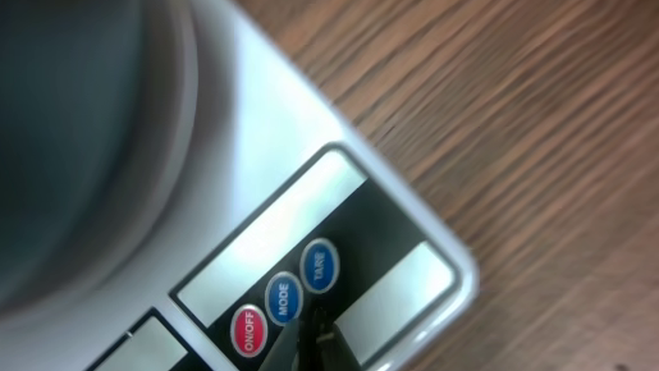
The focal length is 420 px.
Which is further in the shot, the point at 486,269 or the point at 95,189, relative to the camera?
the point at 486,269

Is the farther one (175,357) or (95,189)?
(175,357)

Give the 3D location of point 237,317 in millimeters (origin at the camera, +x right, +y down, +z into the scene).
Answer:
(-27, 39, 121)

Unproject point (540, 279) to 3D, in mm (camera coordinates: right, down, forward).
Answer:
(66, 29, 130)

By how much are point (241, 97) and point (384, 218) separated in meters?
0.06

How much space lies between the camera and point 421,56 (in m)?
0.14

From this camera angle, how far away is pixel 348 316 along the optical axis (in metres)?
0.12

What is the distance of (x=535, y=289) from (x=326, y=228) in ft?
0.23

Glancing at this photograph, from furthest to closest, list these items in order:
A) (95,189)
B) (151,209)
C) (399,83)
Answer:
1. (399,83)
2. (151,209)
3. (95,189)

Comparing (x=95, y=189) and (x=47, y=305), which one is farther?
(x=47, y=305)

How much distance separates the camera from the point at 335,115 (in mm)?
121

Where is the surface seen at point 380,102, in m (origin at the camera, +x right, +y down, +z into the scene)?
(0.017, -0.028, 0.141)

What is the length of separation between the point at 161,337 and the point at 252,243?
0.129 ft

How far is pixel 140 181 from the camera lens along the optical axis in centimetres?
10.7

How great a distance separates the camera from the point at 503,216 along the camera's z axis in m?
0.13

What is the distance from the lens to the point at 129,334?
0.12 m

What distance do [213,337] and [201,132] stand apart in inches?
2.39

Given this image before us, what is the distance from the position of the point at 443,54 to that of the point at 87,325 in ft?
0.46

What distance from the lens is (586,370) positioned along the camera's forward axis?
0.416 feet

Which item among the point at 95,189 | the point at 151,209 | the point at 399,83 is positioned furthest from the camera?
the point at 399,83

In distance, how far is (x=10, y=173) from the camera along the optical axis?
0.198ft

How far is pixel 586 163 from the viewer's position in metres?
0.13

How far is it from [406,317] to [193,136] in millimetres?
82
